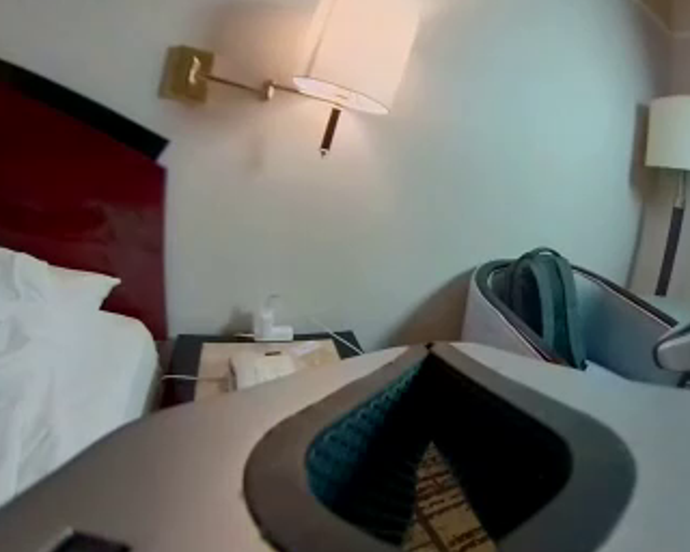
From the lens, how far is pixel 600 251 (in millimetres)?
1411

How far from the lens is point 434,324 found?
1.203 metres

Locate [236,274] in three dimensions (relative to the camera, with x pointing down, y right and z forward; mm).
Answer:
(4, -298, 931)

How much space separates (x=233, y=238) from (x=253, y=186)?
148 millimetres

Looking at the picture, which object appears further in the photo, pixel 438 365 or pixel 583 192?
pixel 583 192

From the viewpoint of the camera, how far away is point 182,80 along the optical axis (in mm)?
688

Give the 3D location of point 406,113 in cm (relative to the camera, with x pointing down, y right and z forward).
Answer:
(-47.5, 16.8, 86.7)

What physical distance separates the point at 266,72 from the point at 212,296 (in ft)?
2.020

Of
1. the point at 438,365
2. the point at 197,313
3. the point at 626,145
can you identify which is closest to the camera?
the point at 438,365

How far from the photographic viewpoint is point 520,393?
0.073m

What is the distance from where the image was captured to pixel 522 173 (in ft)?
3.501

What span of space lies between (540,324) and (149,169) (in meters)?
1.173

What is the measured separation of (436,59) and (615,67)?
43.56 inches

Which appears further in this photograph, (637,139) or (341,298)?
(637,139)

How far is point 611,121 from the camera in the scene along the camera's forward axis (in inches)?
44.10

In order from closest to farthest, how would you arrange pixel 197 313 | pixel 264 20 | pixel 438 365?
pixel 438 365 < pixel 264 20 < pixel 197 313

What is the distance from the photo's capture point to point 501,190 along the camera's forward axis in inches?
42.04

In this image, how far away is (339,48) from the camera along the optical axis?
0.562 metres

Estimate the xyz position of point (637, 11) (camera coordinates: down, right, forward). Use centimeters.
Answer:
(-136.7, 156.3, 91.3)

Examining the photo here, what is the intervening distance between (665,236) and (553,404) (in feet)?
7.523

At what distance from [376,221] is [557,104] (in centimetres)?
90.1

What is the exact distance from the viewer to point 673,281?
140.0 centimetres
